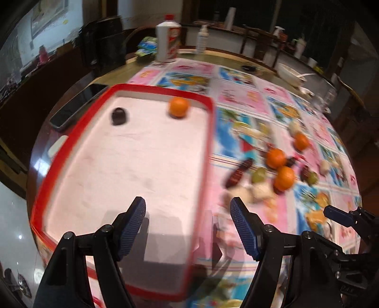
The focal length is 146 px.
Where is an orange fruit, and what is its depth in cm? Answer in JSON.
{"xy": [179, 107], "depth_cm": 22.2}
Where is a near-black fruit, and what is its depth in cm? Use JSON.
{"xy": [119, 115], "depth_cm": 20.5}
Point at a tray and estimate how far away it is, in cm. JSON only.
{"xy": [209, 133], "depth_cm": 20.4}
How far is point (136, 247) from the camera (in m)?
0.130
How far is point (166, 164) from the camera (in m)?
0.191
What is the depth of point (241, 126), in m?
0.258
